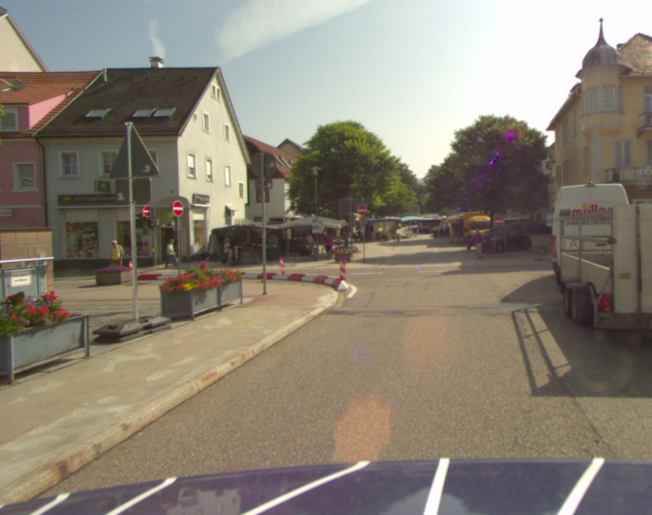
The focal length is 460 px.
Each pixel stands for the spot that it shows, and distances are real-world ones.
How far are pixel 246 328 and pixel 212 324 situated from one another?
763mm

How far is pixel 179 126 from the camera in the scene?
29324 millimetres

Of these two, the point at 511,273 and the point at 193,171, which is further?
the point at 193,171

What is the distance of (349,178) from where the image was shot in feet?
103

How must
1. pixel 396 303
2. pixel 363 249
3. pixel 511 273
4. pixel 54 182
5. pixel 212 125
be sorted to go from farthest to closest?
pixel 363 249 > pixel 212 125 > pixel 54 182 > pixel 511 273 > pixel 396 303

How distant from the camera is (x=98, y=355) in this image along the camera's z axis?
7015mm

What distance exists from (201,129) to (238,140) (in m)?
6.44

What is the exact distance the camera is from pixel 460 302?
1008cm

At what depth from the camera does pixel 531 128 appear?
3006cm

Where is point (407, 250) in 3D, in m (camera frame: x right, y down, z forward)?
(6.53, -0.46, 34.88)

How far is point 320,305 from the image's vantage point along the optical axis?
10298 millimetres

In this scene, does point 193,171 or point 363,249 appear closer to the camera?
point 193,171

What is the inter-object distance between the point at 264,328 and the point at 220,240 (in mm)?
25596

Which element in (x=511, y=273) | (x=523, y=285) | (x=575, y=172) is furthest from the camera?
(x=575, y=172)

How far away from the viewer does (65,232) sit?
31.3 meters

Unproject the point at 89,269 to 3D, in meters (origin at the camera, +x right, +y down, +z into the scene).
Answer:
(-12.84, 0.57, 30.94)

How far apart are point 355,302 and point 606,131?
2069cm

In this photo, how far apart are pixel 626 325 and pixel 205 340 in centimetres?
585

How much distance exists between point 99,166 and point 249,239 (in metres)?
10.1

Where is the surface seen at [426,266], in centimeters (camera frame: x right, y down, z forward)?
(547, 50, 2364)

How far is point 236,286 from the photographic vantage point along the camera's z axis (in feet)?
31.9

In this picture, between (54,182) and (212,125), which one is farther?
(212,125)

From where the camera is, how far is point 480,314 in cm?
845
